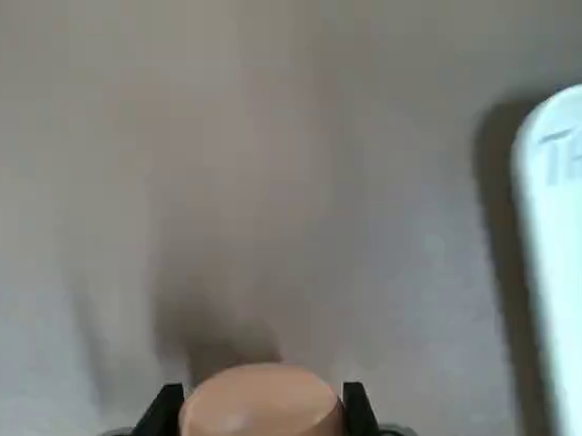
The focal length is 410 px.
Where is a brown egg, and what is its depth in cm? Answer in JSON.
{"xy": [262, 433], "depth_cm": 12.0}
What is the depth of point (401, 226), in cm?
18.3
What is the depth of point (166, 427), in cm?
12.3
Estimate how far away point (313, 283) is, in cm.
17.7
